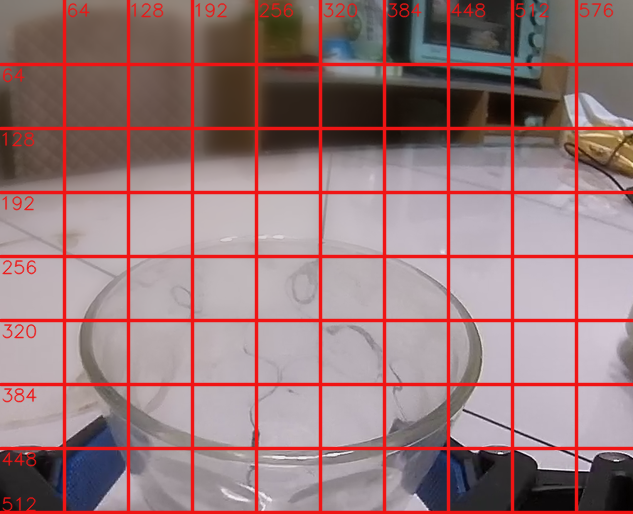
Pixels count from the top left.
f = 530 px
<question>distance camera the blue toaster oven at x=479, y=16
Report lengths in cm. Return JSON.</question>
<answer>{"result_cm": 122.1}</answer>
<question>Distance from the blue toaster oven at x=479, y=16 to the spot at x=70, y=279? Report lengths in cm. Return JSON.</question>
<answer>{"result_cm": 125.2}</answer>
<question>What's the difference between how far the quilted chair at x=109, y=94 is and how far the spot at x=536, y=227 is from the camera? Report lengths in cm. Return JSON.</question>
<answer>{"result_cm": 59.6}</answer>
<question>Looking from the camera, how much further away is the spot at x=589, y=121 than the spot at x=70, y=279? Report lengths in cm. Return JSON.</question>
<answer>{"result_cm": 44.6}</answer>
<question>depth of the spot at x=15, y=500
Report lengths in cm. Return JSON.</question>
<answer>{"result_cm": 7.1}</answer>
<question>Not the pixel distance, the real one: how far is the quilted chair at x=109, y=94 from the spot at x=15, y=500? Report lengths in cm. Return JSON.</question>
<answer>{"result_cm": 111.0}</answer>
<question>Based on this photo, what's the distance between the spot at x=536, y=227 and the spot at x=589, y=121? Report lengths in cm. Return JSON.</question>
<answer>{"result_cm": 43.2}</answer>
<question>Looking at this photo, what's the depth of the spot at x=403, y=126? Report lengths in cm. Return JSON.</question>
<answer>{"result_cm": 138.3}</answer>
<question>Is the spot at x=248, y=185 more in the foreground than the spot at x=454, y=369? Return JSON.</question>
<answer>{"result": false}</answer>
